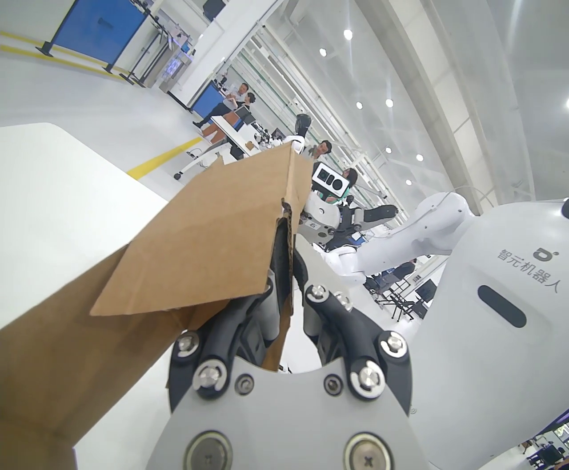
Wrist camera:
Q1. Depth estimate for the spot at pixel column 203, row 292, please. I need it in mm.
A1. 72 mm or so.

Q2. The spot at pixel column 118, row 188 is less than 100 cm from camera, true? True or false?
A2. True.

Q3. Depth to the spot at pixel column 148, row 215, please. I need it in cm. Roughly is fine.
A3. About 50 cm from the camera.

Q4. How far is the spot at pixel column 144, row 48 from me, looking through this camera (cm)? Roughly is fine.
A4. It's roughly 321 cm from the lens.

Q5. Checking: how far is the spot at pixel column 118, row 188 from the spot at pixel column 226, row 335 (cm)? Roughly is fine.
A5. Looks like 59 cm.

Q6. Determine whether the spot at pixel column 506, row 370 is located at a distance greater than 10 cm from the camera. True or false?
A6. True.

